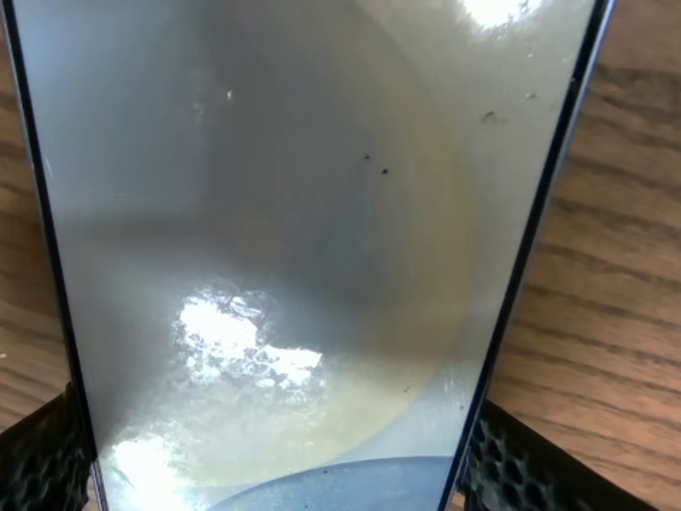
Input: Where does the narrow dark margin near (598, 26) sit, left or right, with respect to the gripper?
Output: right
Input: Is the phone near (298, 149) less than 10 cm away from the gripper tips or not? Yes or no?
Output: yes
